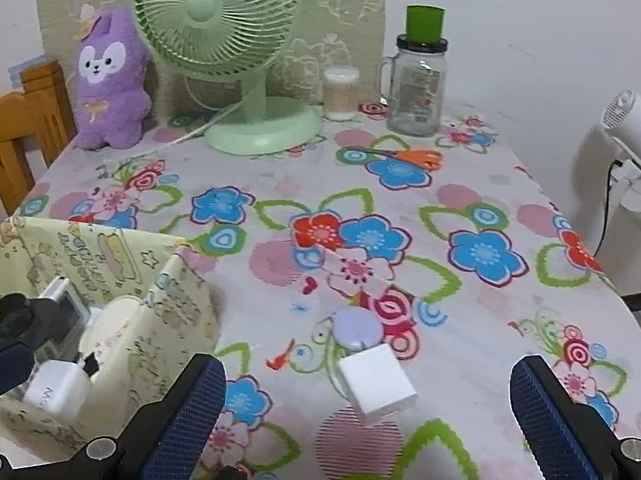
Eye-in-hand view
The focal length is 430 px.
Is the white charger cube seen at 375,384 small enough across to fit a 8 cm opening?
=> yep
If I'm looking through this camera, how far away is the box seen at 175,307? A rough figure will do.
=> 25 cm
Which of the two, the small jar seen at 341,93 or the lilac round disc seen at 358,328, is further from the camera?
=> the small jar
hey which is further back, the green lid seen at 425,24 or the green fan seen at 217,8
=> the green lid
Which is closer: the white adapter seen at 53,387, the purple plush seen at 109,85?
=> the white adapter
